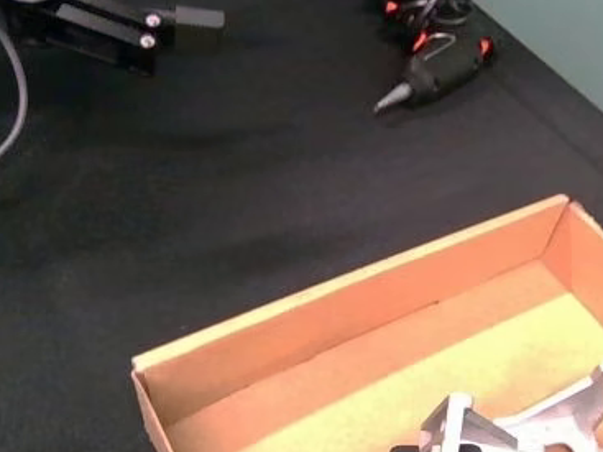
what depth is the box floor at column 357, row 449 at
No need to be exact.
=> The depth is 24 cm.
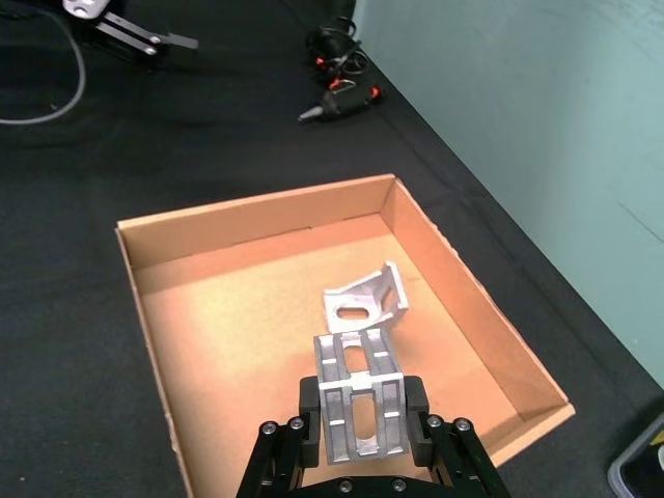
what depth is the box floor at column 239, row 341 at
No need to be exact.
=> The depth is 25 cm.
